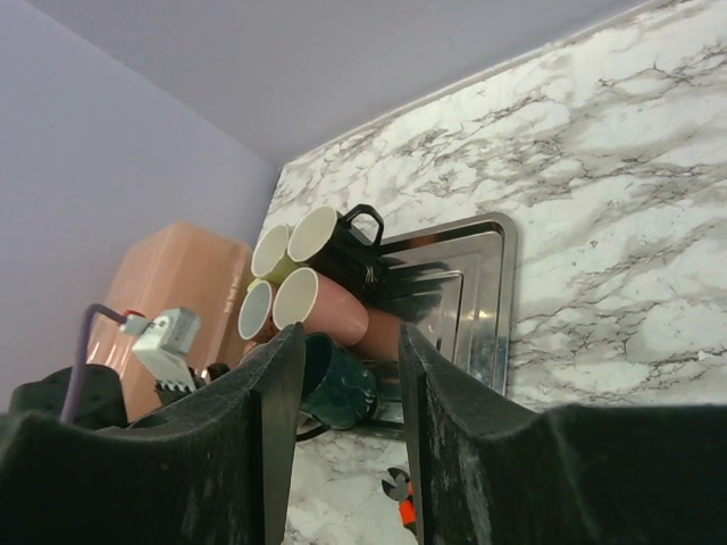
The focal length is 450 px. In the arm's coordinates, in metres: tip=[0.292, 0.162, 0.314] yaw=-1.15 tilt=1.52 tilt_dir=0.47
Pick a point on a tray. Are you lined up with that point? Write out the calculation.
Tray: at (450, 278)
Where the gripper would land, going straight down: (625, 477)
Error right in the picture: about -0.117 m
Error up in the picture: about 0.233 m
Picture right, in the arm's axes = (cos(yaw), sin(yaw)) = (cos(-1.15), sin(-1.15)) = (0.408, -0.913)
Picture up, in the arm's axes = (-sin(yaw), cos(yaw)) = (0.913, 0.408)
Move = error right * picture right + error up * picture up = -0.117 * (0.408, -0.913) + 0.233 * (0.913, 0.408) = (0.165, 0.202) m
Target = tip + move = (0.292, 0.162) + (0.165, 0.202) = (0.457, 0.364) m
Length of the move = sqrt(0.165^2 + 0.202^2) = 0.261 m
Lined up (within 0.02 m)? 0.261 >= 0.02, so no
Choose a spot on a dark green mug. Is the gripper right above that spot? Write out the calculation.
Dark green mug: at (339, 386)
Where the gripper would land, going straight down: (625, 477)
Error right in the picture: about -0.234 m
Error up in the picture: about 0.114 m
Picture right, in the arm's axes = (cos(yaw), sin(yaw)) = (cos(-1.15), sin(-1.15)) = (0.408, -0.913)
Picture up, in the arm's axes = (-sin(yaw), cos(yaw)) = (0.913, 0.408)
Move = error right * picture right + error up * picture up = -0.234 * (0.408, -0.913) + 0.114 * (0.913, 0.408) = (0.009, 0.260) m
Target = tip + move = (0.292, 0.162) + (0.009, 0.260) = (0.301, 0.422) m
Length of the move = sqrt(0.009^2 + 0.260^2) = 0.260 m
Lined up (within 0.02 m)? 0.260 >= 0.02, so no
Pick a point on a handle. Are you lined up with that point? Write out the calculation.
Handle: at (361, 209)
Where the gripper would land, going straight down: (625, 477)
Error right in the picture: about -0.167 m
Error up in the picture: about 0.306 m
Picture right, in the arm's axes = (cos(yaw), sin(yaw)) = (cos(-1.15), sin(-1.15)) = (0.408, -0.913)
Picture up, in the arm's axes = (-sin(yaw), cos(yaw)) = (0.913, 0.408)
Move = error right * picture right + error up * picture up = -0.167 * (0.408, -0.913) + 0.306 * (0.913, 0.408) = (0.211, 0.277) m
Target = tip + move = (0.292, 0.162) + (0.211, 0.277) = (0.503, 0.439) m
Length of the move = sqrt(0.211^2 + 0.277^2) = 0.348 m
Lined up (within 0.02 m)? 0.348 >= 0.02, so no
